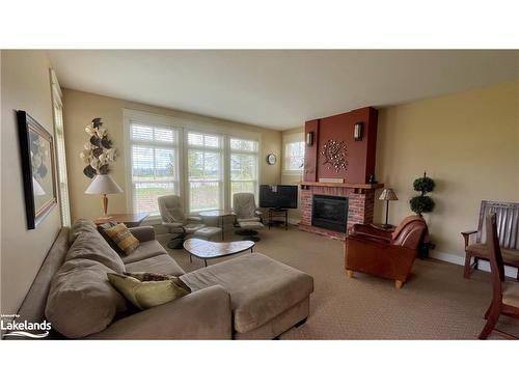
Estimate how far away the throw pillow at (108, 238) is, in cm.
228.5
